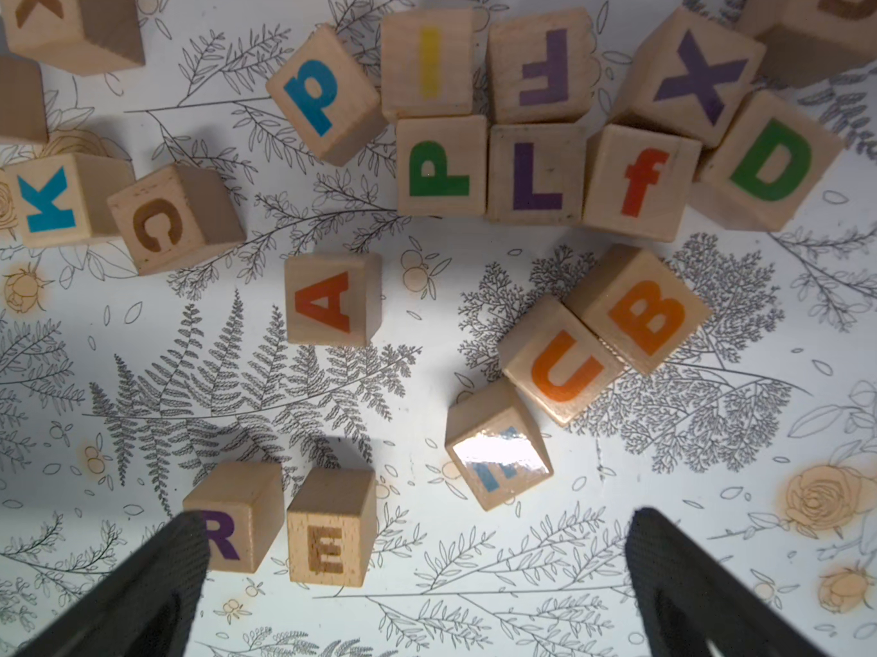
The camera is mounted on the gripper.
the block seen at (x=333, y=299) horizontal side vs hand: left
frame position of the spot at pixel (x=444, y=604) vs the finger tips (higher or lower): lower
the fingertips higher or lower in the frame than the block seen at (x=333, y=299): lower
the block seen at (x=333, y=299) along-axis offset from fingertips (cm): 7.2
